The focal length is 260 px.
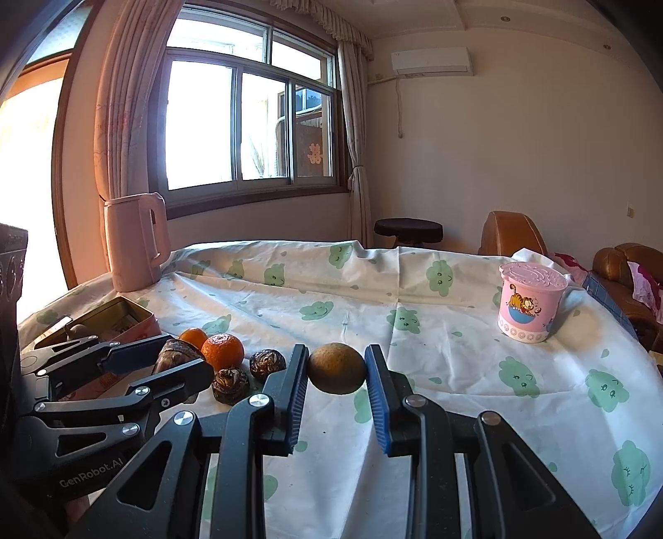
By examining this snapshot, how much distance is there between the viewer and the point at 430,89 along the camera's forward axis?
5.890 feet

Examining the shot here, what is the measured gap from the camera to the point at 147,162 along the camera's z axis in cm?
90.0

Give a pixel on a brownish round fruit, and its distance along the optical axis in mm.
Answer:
(337, 368), 104 mm

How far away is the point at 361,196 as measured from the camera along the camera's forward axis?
2309mm

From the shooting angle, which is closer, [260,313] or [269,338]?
[269,338]

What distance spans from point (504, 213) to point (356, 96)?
173.0 centimetres

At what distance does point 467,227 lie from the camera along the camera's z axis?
2116 mm

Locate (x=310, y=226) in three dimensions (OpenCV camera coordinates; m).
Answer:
(-0.192, -0.485, 2.050)

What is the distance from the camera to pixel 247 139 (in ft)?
4.845

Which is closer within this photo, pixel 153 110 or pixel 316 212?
pixel 153 110

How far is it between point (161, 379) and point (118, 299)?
34.4 centimetres

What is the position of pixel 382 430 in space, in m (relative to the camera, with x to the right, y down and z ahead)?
(0.015, 0.046, 0.071)

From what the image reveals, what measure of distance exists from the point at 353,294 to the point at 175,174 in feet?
4.391

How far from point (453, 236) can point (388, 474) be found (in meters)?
2.436

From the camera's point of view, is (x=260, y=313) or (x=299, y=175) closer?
(x=260, y=313)

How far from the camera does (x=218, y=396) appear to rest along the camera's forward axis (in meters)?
0.196

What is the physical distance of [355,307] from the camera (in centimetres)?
37.7

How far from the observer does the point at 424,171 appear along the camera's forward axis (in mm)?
2170
